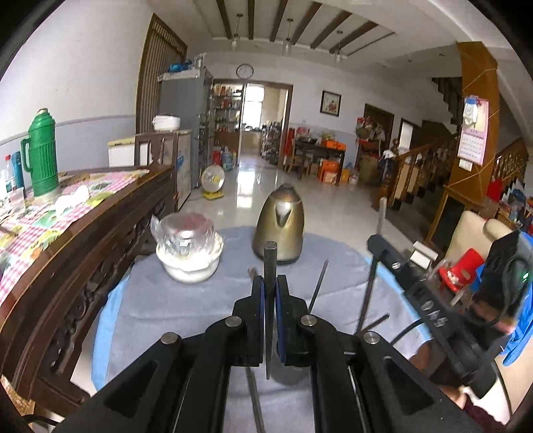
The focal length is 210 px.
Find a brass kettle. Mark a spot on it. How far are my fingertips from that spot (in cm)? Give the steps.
Where the fingertips would meet: pixel (265, 281), depth ≈ 13.1 cm
Brass kettle: pixel (280, 223), depth ≈ 55.6 cm
Ahead = object depth - fingertip depth = 55.6 - 13.1 = 42.5 cm
Right of the fingertips ≈ 3.9 cm
Down from the fingertips ≈ -4.9 cm
Distance = √(ahead² + right² + down²) = √(42.5² + 3.9² + (-4.9)²) = 43.0 cm
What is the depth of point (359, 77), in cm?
345.4
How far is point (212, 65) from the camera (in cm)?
326.9
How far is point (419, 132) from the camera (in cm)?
405.2
